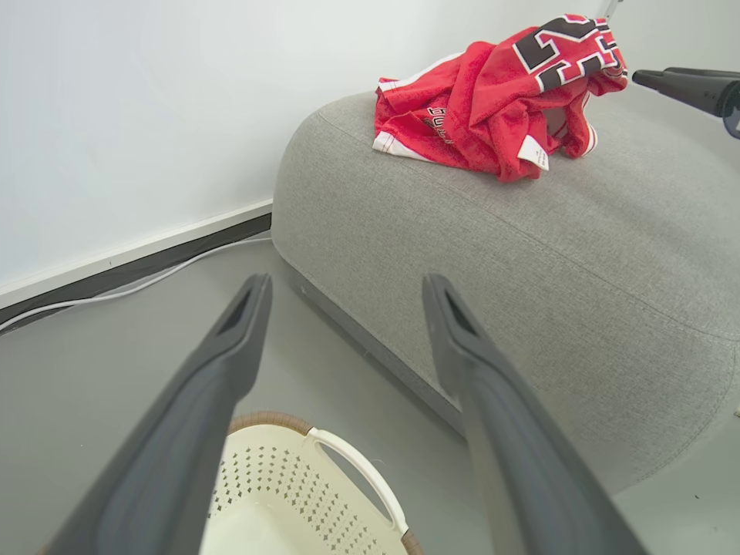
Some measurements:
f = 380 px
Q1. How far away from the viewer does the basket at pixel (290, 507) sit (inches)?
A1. 14.5

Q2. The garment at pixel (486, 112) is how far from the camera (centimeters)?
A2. 32.3

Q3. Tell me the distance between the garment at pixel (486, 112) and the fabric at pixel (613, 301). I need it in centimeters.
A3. 18.6

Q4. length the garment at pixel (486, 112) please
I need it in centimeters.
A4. 23.3

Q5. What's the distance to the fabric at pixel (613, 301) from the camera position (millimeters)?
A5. 285

